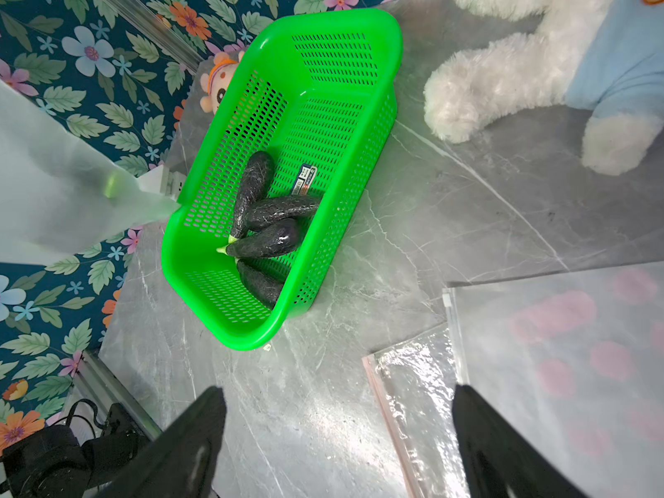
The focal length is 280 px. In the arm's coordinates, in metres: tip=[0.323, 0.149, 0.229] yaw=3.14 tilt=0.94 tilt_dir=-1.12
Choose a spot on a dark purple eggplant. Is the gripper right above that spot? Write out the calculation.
Dark purple eggplant: at (277, 239)
Spot straight below the gripper: (447, 370)
Error right in the image ≈ -0.184 m
Error up in the image ≈ 0.145 m
Image right, in the arm's axes = (cos(yaw), sin(yaw)) = (cos(3.14), sin(3.14)) = (-1.000, 0.002)
Image up, in the arm's axes = (-sin(yaw), cos(yaw)) = (-0.002, -1.000)
Move = error right × image right + error up × image up = -0.184 × (-1.000, 0.002) + 0.145 × (-0.002, -1.000) = (0.184, -0.145) m
New position = tip + move = (0.323, 0.149) + (0.184, -0.145) = (0.507, 0.004) m
Distance to move = √(0.184² + (-0.145)²) = 0.234 m
Lined up (within 0.02 m)? 0.234 ≥ 0.02, so no
